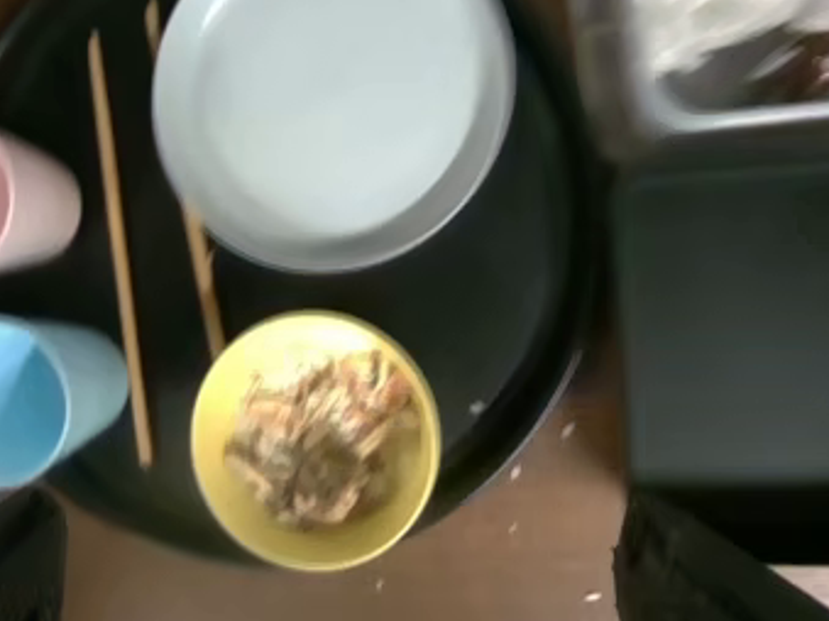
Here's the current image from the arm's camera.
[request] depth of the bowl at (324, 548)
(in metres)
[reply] ~0.387 metres.
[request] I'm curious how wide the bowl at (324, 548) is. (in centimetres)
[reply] ~12.1 centimetres.
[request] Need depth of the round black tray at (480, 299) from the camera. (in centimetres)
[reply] ~40.6 centimetres.
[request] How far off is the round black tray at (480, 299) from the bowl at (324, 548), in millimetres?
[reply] ~146 millimetres.
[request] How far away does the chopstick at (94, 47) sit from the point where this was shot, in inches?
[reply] ~17.9 inches.
